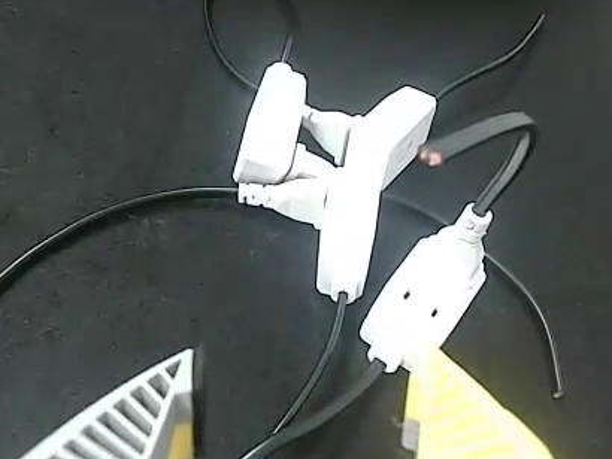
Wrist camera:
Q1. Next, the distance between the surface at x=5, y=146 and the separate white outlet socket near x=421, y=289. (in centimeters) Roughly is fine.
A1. 19 centimeters.

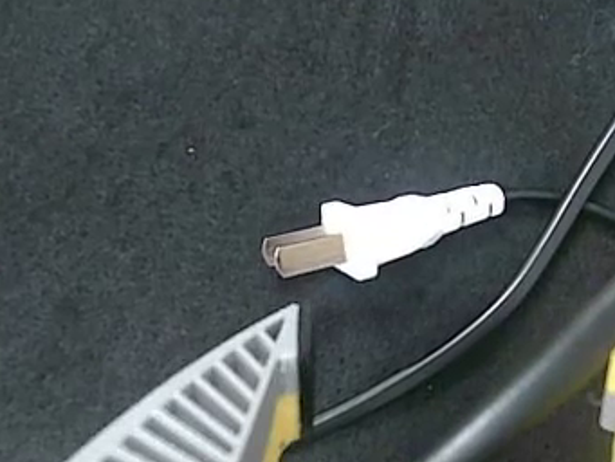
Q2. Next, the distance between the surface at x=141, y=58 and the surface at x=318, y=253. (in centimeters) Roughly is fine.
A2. 7 centimeters.

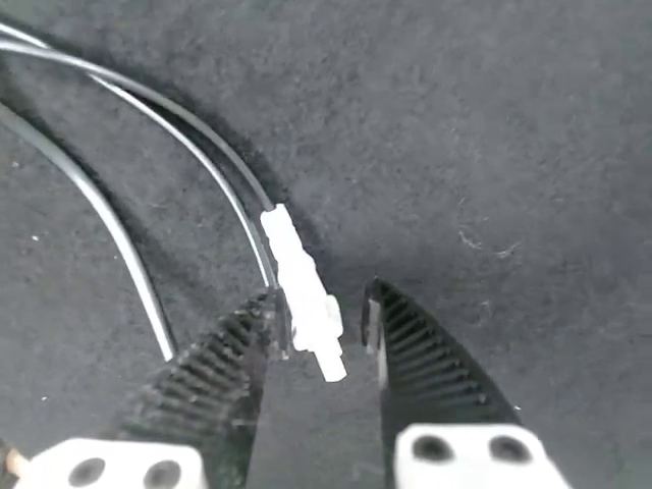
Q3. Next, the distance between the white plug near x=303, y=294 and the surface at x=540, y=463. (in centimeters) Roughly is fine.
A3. 7 centimeters.

